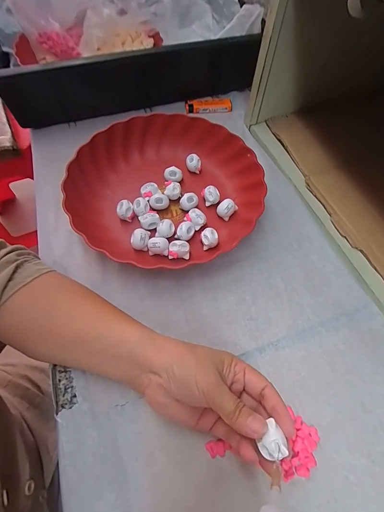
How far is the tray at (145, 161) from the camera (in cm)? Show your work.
Opposite edges: (61, 190), (267, 190)
Physical size ≈ 27.7 cm
Size in the image = 267 - 61 = 206 px
Focal length ≈ 270 px
Depth = focal length · physical size / size in the image = 270 · 27.7 / 206 = 36.3 cm
